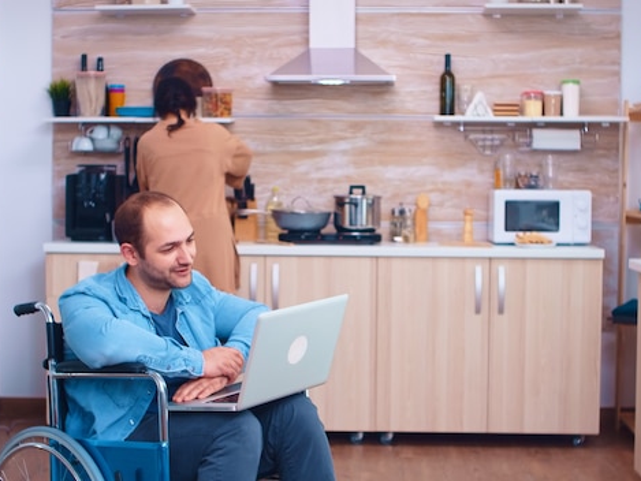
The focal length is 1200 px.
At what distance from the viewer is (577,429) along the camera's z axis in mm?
5088

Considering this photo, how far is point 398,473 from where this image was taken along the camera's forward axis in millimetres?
4669

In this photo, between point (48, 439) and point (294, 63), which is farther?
point (294, 63)

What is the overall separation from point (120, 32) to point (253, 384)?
10.8ft

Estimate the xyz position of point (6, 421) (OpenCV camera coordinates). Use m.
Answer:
(-1.45, 0.84, 5.54)

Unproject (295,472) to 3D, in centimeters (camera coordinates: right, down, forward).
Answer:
(-6, 54, 281)

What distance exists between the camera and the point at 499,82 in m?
5.48

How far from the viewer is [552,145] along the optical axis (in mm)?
5399

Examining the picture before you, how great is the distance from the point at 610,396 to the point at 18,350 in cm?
276

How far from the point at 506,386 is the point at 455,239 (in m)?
0.76

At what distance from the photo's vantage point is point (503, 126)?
550 centimetres

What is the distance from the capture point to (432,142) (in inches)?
217

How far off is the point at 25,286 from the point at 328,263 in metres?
1.50

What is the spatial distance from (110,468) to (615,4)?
3.68 meters

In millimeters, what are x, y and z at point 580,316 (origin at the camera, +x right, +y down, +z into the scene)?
(1090, 318, 5068)

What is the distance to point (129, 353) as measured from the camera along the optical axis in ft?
8.73

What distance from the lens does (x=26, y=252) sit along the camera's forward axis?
5.60 metres

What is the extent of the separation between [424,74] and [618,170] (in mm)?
984

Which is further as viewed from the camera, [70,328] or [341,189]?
[341,189]

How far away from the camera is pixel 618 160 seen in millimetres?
5494

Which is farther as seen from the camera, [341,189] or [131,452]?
[341,189]
